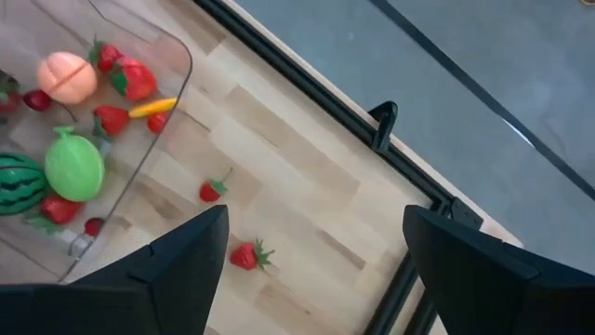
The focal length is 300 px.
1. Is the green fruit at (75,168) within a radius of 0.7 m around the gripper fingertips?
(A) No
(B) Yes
B
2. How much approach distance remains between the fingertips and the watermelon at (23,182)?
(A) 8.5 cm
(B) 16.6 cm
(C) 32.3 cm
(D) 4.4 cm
B
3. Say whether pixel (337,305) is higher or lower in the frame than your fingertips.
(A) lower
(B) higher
A
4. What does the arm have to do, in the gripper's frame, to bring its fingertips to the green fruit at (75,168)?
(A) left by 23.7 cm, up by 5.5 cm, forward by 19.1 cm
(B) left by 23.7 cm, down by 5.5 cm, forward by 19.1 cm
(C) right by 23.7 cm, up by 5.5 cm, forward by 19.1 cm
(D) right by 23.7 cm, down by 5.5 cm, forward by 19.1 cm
B
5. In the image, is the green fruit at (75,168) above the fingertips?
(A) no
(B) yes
B
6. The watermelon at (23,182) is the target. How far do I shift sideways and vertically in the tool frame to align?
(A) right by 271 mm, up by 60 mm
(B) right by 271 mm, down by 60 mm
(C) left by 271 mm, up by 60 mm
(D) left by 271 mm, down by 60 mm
D
